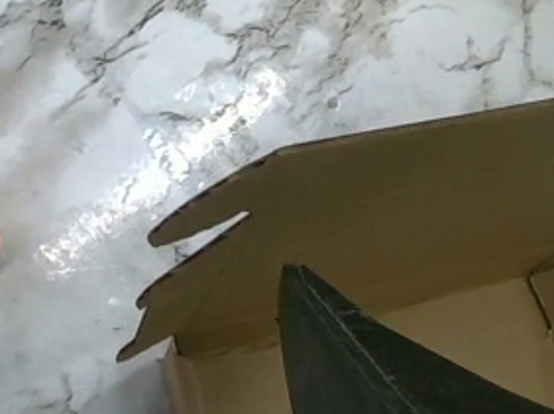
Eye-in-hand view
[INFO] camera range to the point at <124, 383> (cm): 22
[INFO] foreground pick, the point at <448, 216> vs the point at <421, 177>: point at <421, 177>
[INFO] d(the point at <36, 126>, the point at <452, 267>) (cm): 13
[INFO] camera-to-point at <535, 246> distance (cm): 24
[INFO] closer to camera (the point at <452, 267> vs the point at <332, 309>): point at <332, 309>
